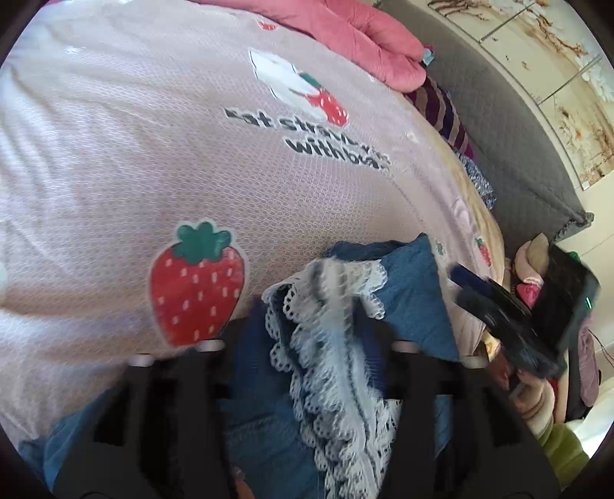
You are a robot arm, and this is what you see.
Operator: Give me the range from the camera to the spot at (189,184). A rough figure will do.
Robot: 14cm
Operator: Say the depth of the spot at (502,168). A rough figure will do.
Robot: 88cm
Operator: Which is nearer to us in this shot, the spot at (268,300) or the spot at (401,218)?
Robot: The spot at (268,300)
